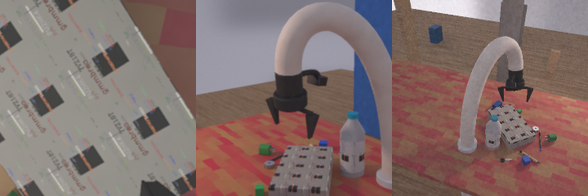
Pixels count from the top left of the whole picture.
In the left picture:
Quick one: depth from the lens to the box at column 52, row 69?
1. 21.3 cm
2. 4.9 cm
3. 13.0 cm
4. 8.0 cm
1
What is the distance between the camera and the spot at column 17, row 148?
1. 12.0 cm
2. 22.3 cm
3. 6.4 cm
2
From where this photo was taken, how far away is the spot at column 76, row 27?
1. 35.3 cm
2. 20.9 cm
2
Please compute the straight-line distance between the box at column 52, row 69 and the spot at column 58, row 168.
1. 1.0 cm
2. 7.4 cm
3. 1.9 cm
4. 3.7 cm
2
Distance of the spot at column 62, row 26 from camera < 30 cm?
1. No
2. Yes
2
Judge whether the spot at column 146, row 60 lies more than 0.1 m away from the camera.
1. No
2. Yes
2
